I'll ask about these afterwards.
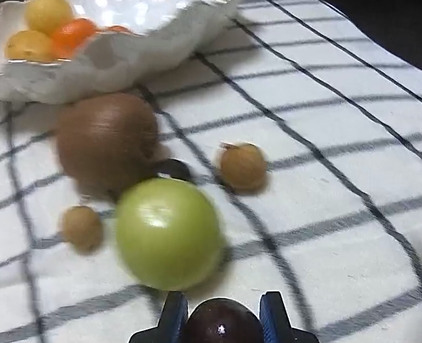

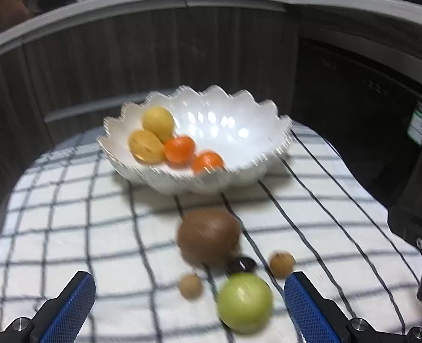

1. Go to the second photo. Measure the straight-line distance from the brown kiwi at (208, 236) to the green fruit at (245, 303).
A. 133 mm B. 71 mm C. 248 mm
B
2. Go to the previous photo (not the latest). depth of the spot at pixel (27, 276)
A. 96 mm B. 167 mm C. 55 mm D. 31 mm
B
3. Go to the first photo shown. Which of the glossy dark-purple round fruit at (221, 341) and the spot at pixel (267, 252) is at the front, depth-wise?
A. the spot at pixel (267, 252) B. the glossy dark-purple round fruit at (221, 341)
B
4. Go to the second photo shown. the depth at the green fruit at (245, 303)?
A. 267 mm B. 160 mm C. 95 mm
B
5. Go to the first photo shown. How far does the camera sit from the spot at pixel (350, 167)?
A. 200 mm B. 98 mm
A
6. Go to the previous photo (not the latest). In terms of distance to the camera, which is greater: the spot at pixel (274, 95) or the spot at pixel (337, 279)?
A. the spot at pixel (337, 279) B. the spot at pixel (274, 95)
B
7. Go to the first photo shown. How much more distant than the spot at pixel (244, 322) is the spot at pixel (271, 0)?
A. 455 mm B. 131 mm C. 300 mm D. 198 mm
C
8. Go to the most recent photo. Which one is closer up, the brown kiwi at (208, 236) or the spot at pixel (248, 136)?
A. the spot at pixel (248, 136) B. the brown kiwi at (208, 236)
B
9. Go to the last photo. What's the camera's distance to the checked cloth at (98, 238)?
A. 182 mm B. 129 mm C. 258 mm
C
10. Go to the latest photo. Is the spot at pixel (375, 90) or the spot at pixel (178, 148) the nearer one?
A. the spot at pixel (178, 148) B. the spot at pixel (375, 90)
A
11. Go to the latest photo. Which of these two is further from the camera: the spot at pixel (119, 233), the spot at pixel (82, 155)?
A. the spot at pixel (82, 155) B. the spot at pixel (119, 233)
A
